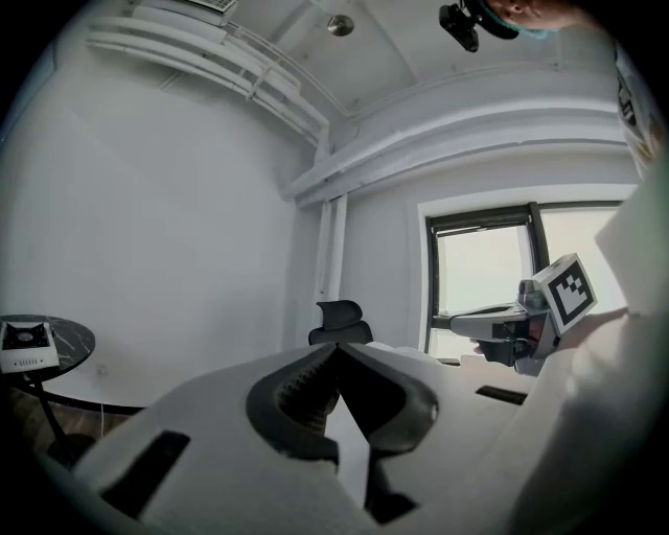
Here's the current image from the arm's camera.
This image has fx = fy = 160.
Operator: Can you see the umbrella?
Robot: No.
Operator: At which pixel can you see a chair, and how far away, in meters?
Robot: (x=341, y=323), 0.89 metres
